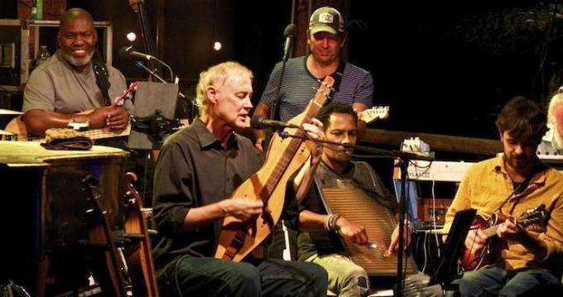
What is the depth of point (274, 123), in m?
9.396
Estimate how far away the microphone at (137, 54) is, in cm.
1306.4
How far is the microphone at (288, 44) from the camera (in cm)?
1232.6
